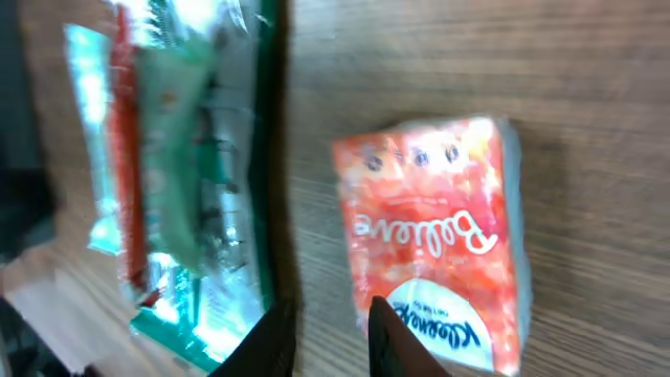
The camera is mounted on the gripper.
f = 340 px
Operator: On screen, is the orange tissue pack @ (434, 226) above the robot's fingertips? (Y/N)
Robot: Y
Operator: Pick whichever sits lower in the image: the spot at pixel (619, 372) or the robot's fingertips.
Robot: the spot at pixel (619, 372)
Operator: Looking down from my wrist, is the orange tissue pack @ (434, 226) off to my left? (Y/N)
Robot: N
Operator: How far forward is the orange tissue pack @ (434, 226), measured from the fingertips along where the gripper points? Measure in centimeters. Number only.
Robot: 1.3
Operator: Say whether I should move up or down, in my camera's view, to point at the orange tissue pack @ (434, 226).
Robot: up
